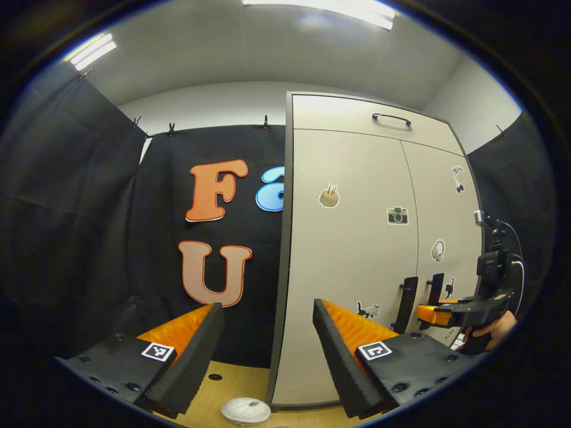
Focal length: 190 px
Prompt: What margin of depth does point 272,97 have over point 392,182? [inches] Number only.
Response: 43.6

Prompt: How much distance separates the camera from point 324,107? [inches] Number only.
Response: 15.8

Prompt: I want to know how far point 204,258 is from the camera. [inches] Number only.
Response: 27.3

Prompt: Where along the depth axis is point 272,98, counting from the camera? [inches] Number only.
Response: 57.1

Prompt: distance from camera to point 131,141? [inches] Number only.
Response: 23.8

Prompt: camera to point 219,230 distance pls
[inches] Number only.
Response: 28.4

Prompt: What's the spatial distance between point 392,182 and point 219,230? [inches] Number only.
Response: 24.8

